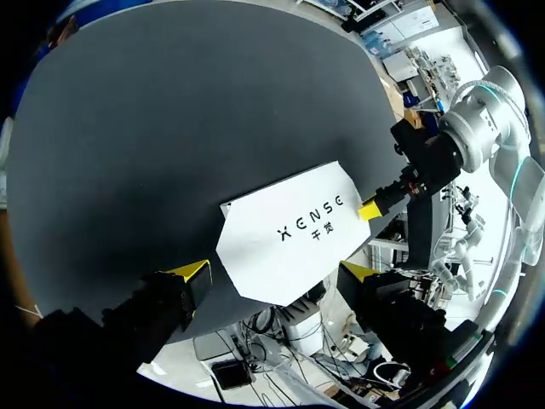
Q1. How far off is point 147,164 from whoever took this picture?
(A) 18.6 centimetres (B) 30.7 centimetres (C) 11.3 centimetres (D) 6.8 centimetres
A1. (A)

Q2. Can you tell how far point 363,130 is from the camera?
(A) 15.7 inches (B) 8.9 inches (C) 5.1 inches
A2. (A)

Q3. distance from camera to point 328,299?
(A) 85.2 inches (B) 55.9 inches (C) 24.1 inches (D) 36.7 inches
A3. (B)

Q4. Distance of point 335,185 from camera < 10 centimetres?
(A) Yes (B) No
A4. (B)

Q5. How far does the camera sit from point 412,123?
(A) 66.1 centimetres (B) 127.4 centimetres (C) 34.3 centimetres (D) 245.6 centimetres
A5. (D)

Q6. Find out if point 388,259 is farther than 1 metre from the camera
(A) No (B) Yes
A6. (B)

